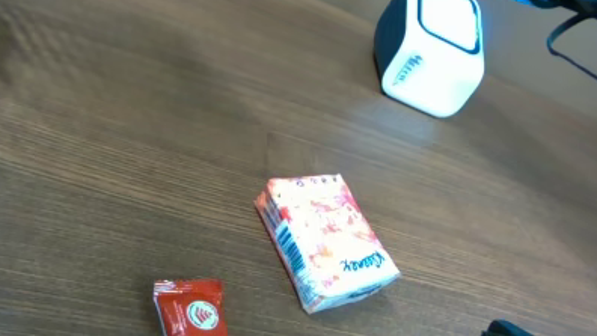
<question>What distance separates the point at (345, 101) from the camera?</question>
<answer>445 millimeters</answer>
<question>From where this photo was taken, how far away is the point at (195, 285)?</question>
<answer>223 millimeters</answer>
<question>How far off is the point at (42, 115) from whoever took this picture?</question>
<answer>260 millimeters</answer>
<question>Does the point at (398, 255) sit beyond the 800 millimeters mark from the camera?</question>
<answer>no</answer>
